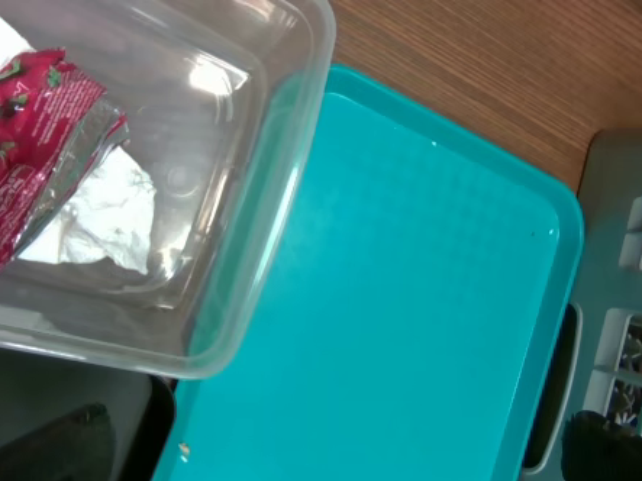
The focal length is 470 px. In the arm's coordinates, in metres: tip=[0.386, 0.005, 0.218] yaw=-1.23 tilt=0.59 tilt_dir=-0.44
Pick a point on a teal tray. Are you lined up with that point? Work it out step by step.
Teal tray: pixel (360, 422)
Spot straight below the gripper: (216, 321)
Offset right in the picture ≈ 0.124 m
Offset up in the picture ≈ -0.101 m
Picture right, in the arm's axes = (cos(yaw), sin(yaw)) = (cos(-1.23), sin(-1.23)) = (0.334, -0.942)
Picture up, in the arm's axes = (-sin(yaw), cos(yaw)) = (0.942, 0.334)
Move = offset right · picture right + offset up · picture up = 0.124 · (0.334, -0.942) + (-0.101) · (0.942, 0.334) = (-0.054, -0.151) m
Goal = tip + move = (0.386, 0.005) + (-0.054, -0.151) = (0.332, -0.146) m
Distance to move = √((-0.054)² + (-0.151)²) = 0.160 m
Lined up (within 0.02 m)? 0.160 ≥ 0.02, so no
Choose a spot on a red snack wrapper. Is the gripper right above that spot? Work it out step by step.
Red snack wrapper: pixel (47, 128)
Spot straight below the gripper: (216, 321)
Offset right in the picture ≈ -0.070 m
Offset up in the picture ≈ 0.087 m
Picture right, in the arm's axes = (cos(yaw), sin(yaw)) = (cos(-1.23), sin(-1.23)) = (0.334, -0.942)
Picture up, in the arm's axes = (-sin(yaw), cos(yaw)) = (0.942, 0.334)
Move = offset right · picture right + offset up · picture up = -0.070 · (0.334, -0.942) + 0.087 · (0.942, 0.334) = (0.059, 0.095) m
Goal = tip + move = (0.386, 0.005) + (0.059, 0.095) = (0.445, 0.100) m
Distance to move = √(0.059² + 0.095²) = 0.112 m
Lined up (within 0.02 m)? 0.112 ≥ 0.02, so no
